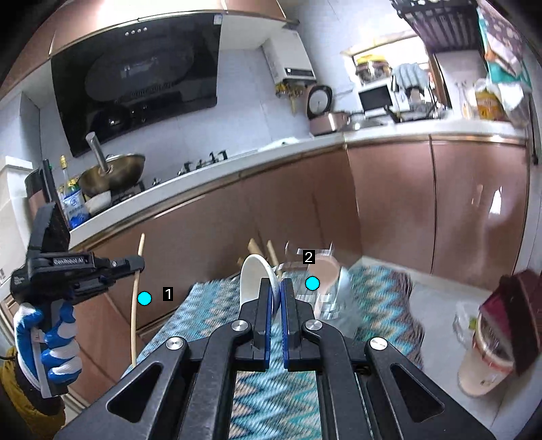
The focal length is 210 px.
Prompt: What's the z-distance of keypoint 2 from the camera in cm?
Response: Around 32.8 cm

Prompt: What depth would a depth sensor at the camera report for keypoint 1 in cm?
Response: Around 54.7 cm

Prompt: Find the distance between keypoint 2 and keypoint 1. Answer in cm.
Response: Around 54.4 cm

